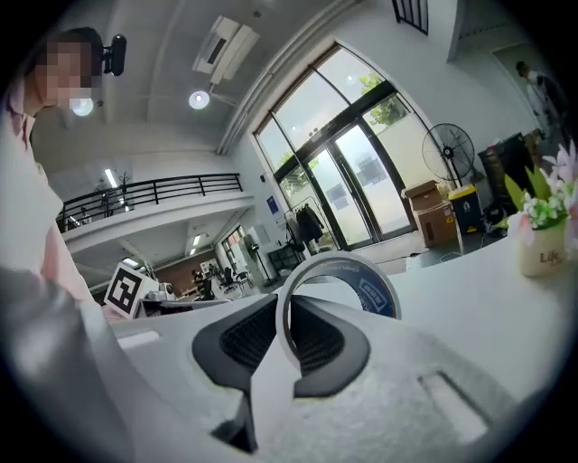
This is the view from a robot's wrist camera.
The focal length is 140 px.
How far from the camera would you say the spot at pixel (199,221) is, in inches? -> ~154.4 inches
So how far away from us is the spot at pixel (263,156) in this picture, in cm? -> ~371.3 centimeters
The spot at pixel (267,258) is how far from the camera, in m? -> ~3.940 meters
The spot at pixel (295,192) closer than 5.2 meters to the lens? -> yes
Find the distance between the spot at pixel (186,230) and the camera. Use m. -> ~4.282 meters
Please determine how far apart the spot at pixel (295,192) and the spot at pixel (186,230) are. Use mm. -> ~4012 millimeters
